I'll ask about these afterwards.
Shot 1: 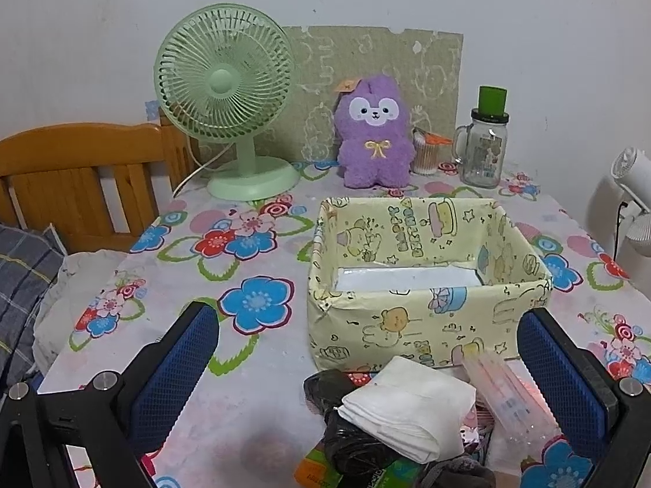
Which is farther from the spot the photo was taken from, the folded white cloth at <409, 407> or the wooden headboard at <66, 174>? That's the wooden headboard.
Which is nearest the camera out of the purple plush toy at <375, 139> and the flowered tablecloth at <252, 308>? The flowered tablecloth is closer.
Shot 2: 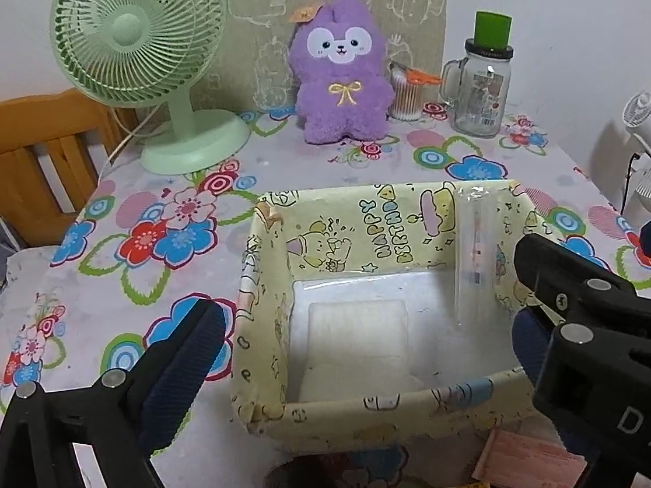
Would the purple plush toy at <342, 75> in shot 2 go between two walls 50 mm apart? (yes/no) No.
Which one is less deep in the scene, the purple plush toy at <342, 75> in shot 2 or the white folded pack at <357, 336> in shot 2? Pretty sure it's the white folded pack.
